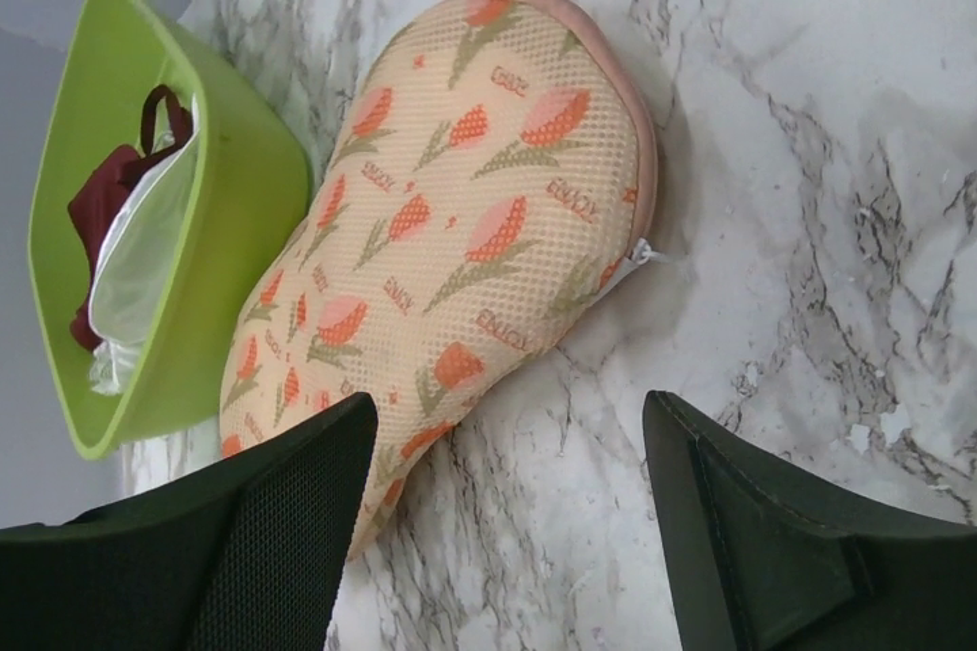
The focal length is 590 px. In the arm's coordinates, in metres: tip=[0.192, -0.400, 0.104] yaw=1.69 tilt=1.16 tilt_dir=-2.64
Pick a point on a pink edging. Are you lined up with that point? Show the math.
Pink edging: pixel (641, 224)
Spot straight below the gripper: (672, 409)
Gap right in the image: about 0.005 m, ignoring height (the point only appears left of the landing spot because of the viewpoint)
Gap up in the image: about 0.063 m
Image right, in the arm's axes = (cos(yaw), sin(yaw)) = (cos(1.69), sin(1.69)) = (-0.119, 0.993)
Image up, in the arm's axes = (-sin(yaw), cos(yaw)) = (-0.993, -0.119)
Move = gap right * image right + gap up * image up = 0.005 * (-0.119, 0.993) + 0.063 * (-0.993, -0.119) = (-0.063, -0.003) m
Goal = tip + move = (0.192, -0.400) + (-0.063, -0.003) = (0.129, -0.403) m
Distance to move = sqrt((-0.063)^2 + (-0.003)^2) = 0.063 m
Lined up (within 0.02 m)? 0.063 >= 0.02, so no
